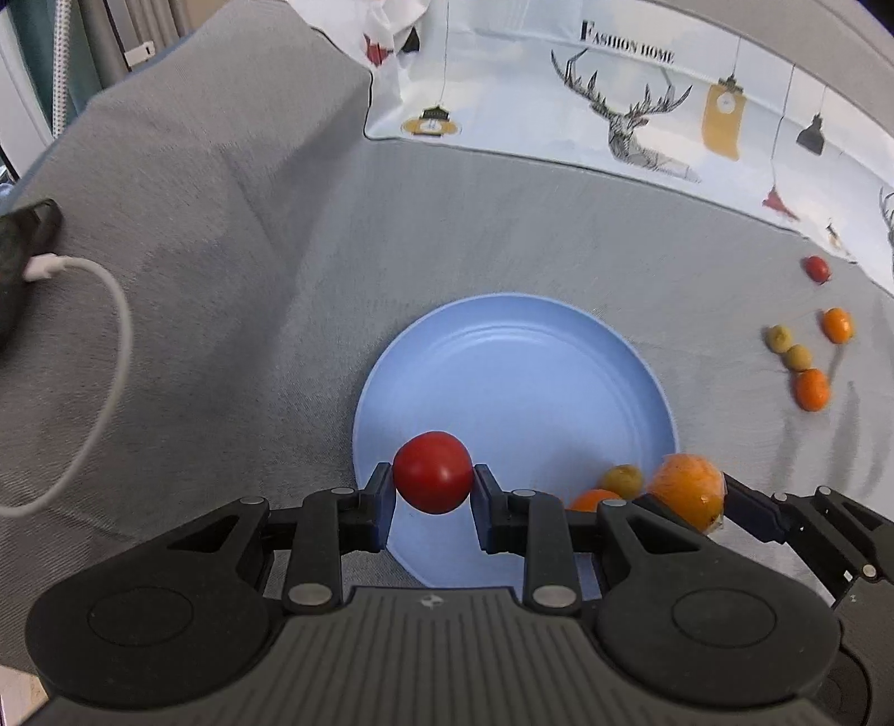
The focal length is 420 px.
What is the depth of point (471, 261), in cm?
31.4
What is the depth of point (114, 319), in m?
0.131
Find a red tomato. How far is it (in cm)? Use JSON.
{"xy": [433, 467], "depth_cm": 13.6}
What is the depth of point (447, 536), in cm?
21.9
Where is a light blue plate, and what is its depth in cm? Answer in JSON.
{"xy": [547, 399], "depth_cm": 25.7}
